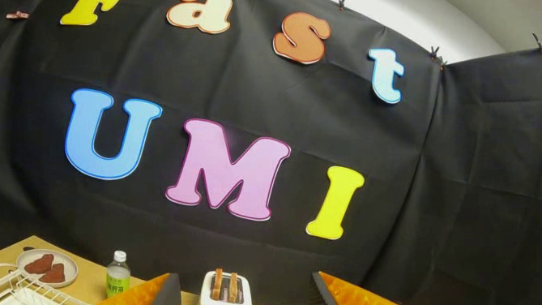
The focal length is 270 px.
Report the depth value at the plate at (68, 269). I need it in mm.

around 537 mm

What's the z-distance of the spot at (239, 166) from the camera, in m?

around 0.839 m

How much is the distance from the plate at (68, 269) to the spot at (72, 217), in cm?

around 23.4 cm

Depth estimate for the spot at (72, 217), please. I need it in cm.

around 70.2 cm

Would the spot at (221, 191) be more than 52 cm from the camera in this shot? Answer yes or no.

yes

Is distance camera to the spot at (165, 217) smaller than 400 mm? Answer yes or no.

no

